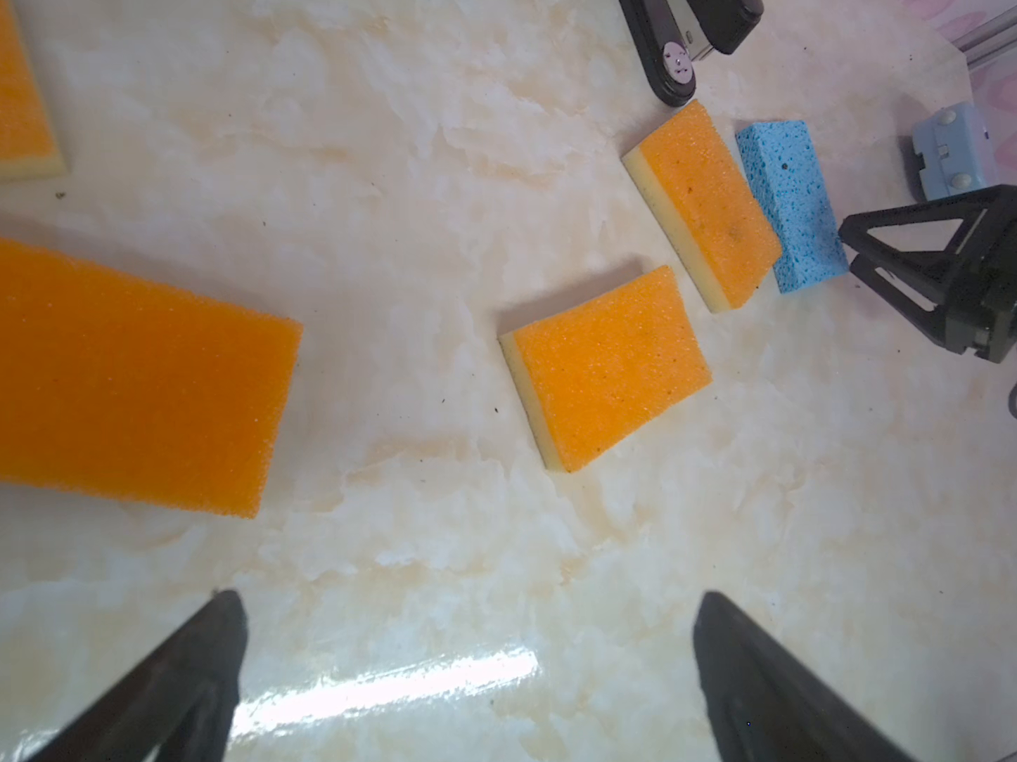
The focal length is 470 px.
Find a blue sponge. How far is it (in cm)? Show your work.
Position in the image: (781, 163)
Edges: (768, 122), (816, 282)
Span in pixels = sqrt((816 - 768)^2 + (282 - 122)^2) = 167 px
Real span: about 11.8 cm
Distance = focal length * real span / span in pixels = 470 * 11.8 / 167 = 33.2 cm
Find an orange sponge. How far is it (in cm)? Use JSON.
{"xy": [49, 371], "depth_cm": 14.8}
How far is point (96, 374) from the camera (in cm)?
15.4
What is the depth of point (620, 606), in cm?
24.9
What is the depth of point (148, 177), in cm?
18.5
